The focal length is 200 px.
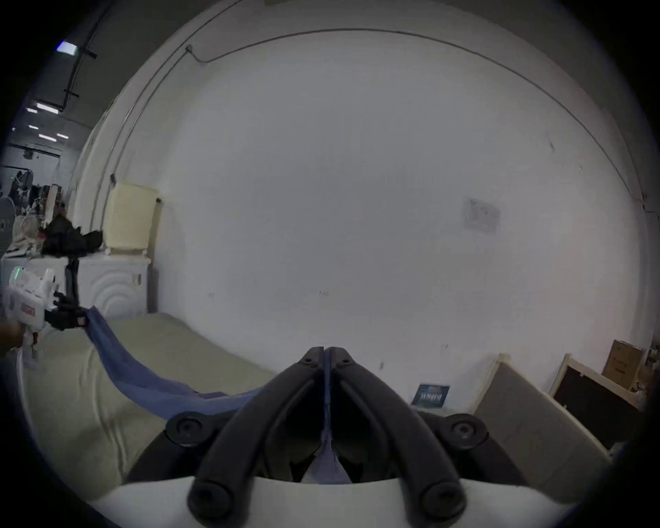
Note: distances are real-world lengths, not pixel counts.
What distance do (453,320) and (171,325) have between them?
1.549m

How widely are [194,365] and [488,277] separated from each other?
1425 mm

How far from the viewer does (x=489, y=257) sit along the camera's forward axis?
28.21 inches

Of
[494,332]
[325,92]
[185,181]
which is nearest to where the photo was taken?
[494,332]

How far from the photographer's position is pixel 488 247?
717 mm

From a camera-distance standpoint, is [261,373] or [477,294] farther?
[261,373]

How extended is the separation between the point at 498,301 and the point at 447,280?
0.321m

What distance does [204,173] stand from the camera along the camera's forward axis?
990 mm

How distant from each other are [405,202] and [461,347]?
72.6 cm

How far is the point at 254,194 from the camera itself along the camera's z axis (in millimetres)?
915

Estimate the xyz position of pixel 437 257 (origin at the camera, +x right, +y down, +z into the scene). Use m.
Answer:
(0.467, -0.028, 0.766)

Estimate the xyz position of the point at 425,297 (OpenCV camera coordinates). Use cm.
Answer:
(41.3, 14.5, 77.7)

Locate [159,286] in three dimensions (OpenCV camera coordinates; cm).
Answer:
(-127.2, 16.8, 109.0)

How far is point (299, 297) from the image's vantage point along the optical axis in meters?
0.875

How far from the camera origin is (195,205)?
3.292ft

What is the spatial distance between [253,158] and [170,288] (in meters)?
1.023

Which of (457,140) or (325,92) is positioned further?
(325,92)

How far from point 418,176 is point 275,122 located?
83.0cm

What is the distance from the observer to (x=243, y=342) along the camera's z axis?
930 millimetres

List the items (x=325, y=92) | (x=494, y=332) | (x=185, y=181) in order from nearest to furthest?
(x=494, y=332) < (x=325, y=92) < (x=185, y=181)

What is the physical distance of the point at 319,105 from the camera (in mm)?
852

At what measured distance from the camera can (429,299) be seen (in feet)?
2.537
